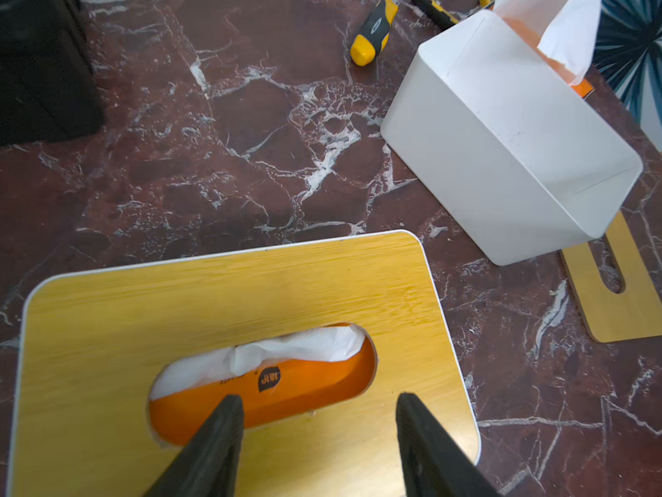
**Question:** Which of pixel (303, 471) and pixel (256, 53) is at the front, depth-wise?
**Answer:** Pixel (303, 471).

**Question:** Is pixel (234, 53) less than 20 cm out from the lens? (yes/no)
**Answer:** No.

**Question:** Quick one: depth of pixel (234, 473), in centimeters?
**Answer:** 8.5 cm.

